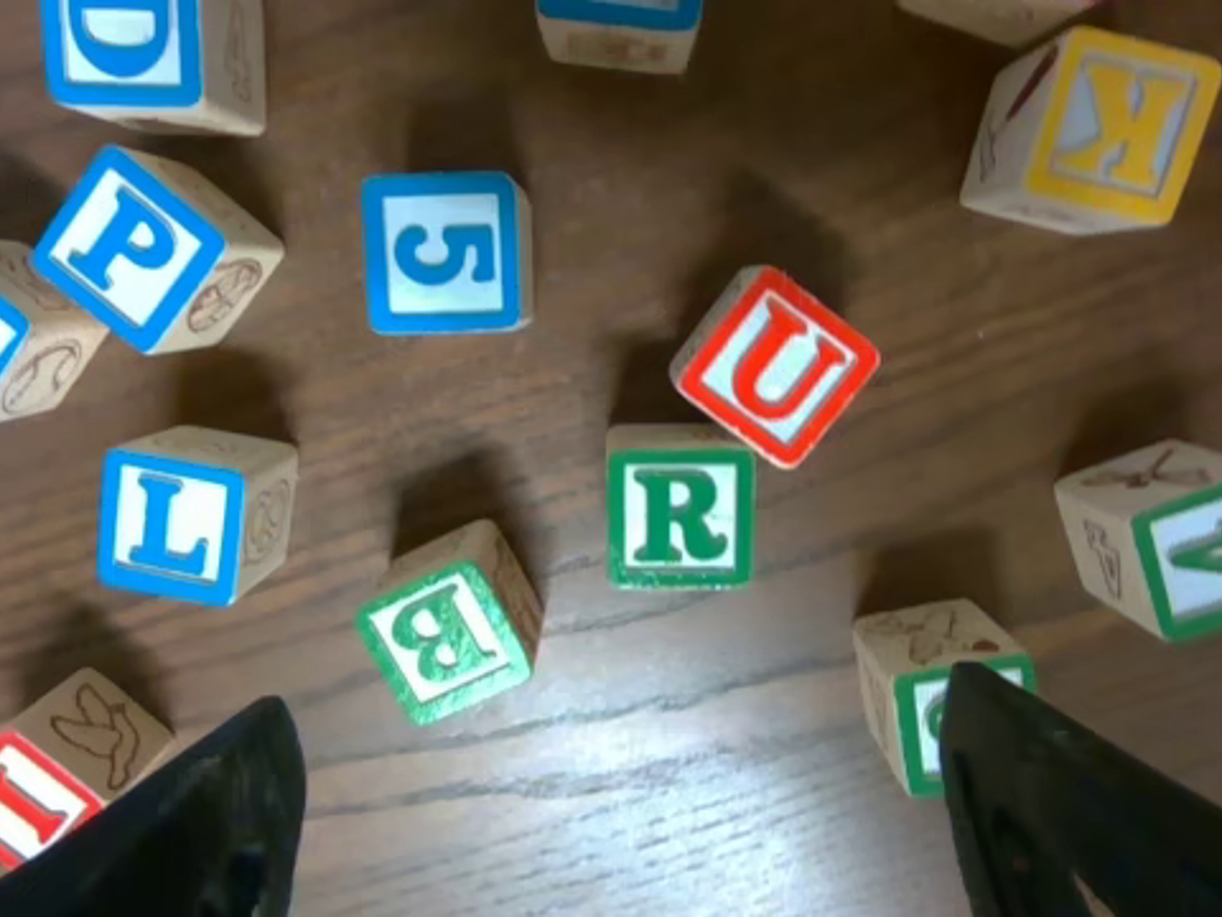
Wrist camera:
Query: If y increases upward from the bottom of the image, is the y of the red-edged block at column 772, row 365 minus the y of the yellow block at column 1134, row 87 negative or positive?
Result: negative
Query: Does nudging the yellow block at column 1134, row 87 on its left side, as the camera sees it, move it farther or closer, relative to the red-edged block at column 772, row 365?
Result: farther
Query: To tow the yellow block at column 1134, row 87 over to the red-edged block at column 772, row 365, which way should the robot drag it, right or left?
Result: left
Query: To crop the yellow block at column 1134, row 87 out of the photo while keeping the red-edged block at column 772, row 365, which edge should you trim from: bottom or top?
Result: top
